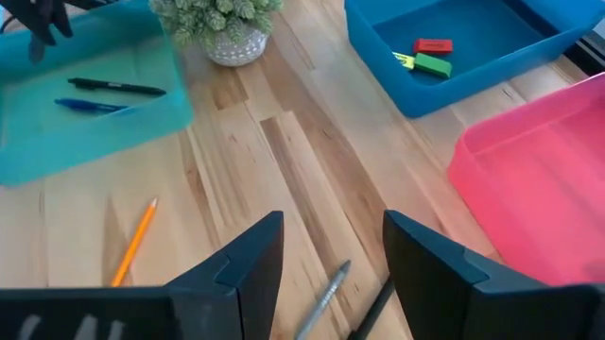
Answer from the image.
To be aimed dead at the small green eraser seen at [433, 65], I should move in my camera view up.
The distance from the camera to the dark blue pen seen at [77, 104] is 398 millimetres.
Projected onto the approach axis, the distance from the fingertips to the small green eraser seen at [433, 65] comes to 325 millimetres.
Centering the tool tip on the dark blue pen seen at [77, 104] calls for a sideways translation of 315 millimetres to the left.
